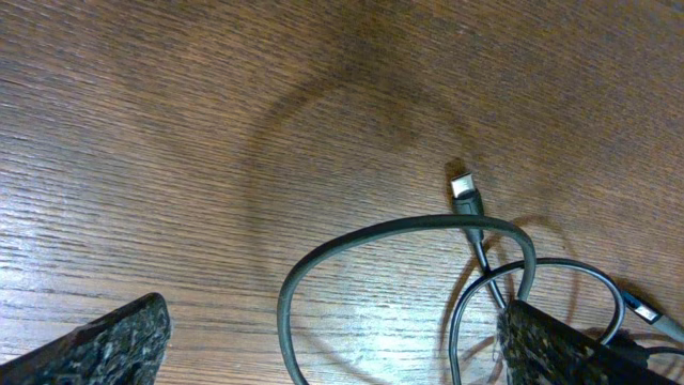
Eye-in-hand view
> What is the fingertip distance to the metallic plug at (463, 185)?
7.0cm
